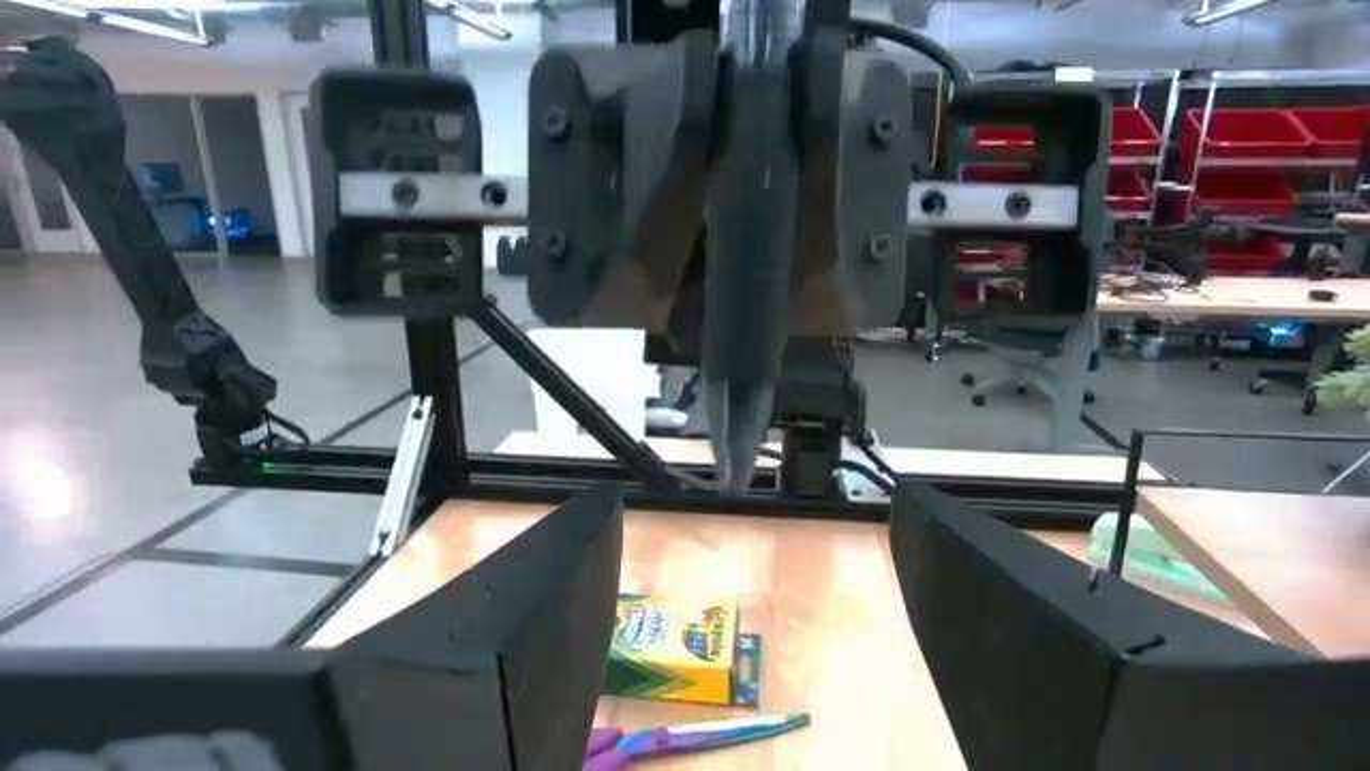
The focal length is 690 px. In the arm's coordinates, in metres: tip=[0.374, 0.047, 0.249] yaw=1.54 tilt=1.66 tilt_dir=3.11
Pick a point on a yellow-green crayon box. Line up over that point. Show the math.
Yellow-green crayon box: at (681, 660)
Spot straight below the gripper: below the picture
Offset right in the picture ~ -0.018 m
Offset up in the picture ~ 0.260 m
Picture right, in the arm's axes = (cos(yaw), sin(yaw)) = (cos(1.54), sin(1.54)) = (0.031, 1.000)
Picture up, in the arm's axes = (-sin(yaw), cos(yaw)) = (-1.000, 0.031)
Move = offset right * picture right + offset up * picture up = -0.018 * (0.031, 1.000) + 0.260 * (-1.000, 0.031) = (-0.261, -0.010) m
Target = tip + move = (0.374, 0.047) + (-0.261, -0.010) = (0.113, 0.037) m
Distance to move = sqrt((-0.261)**2 + (-0.010)**2) = 0.261 m
Already lined up (within 0.02 m)? 0.261 >= 0.02, so no
